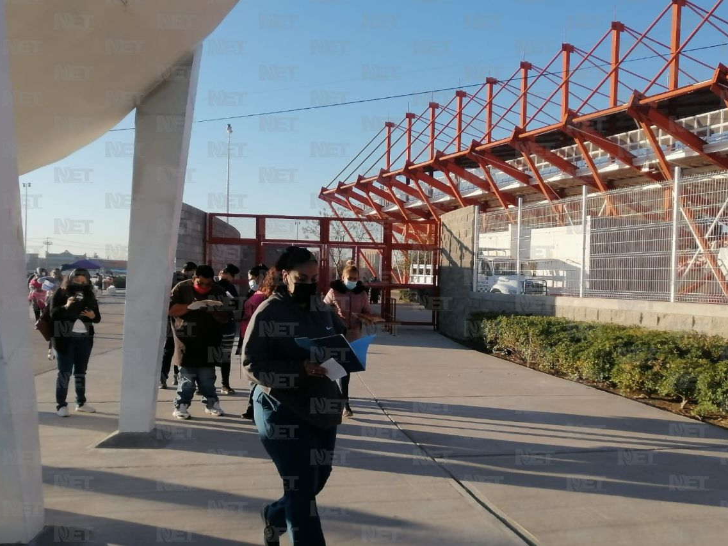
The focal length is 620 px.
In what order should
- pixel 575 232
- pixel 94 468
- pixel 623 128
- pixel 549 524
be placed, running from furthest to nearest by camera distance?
1. pixel 623 128
2. pixel 575 232
3. pixel 94 468
4. pixel 549 524

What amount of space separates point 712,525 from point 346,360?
103 inches

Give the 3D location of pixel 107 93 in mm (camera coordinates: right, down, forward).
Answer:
(-2095, -1472, 5094)

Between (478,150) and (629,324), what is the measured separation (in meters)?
23.8

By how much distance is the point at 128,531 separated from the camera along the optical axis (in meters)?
3.68

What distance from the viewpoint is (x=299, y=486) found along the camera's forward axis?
3.01 meters

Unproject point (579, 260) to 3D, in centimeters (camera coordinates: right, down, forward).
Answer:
(369, -22, 1069)

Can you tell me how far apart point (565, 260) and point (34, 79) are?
894cm

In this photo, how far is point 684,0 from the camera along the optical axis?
22.0 metres

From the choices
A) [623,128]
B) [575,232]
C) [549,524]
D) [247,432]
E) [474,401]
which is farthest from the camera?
[623,128]

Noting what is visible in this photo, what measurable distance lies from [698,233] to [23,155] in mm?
8006

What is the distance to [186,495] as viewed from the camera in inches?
168

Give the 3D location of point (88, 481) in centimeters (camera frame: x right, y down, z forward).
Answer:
(-200, 151, 451)

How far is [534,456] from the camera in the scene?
523 cm

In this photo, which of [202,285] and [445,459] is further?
[202,285]

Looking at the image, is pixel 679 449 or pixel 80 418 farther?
pixel 80 418

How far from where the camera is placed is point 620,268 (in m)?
9.70

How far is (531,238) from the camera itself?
484 inches

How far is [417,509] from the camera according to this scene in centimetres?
406

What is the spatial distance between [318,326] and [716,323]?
6.54m

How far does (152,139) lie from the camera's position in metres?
5.33

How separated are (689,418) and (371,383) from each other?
3880mm

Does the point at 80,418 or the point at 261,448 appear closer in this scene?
the point at 261,448
